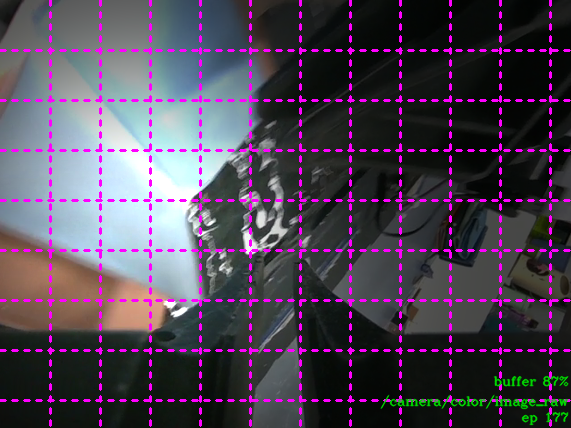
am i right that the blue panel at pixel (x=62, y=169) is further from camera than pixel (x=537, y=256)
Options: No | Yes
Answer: No
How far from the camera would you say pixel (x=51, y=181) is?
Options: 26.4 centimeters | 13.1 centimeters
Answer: 13.1 centimeters
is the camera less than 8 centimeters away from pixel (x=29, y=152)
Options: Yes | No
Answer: No
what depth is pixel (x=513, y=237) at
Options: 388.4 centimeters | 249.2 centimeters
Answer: 249.2 centimeters
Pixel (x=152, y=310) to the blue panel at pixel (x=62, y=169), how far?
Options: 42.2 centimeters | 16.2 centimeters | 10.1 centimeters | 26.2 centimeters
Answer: 10.1 centimeters
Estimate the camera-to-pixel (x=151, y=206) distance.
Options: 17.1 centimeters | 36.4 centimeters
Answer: 17.1 centimeters
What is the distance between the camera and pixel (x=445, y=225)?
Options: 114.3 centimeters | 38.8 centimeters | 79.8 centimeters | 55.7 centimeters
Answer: 79.8 centimeters
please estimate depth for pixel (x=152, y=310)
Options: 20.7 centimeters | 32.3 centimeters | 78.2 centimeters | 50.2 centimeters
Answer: 20.7 centimeters
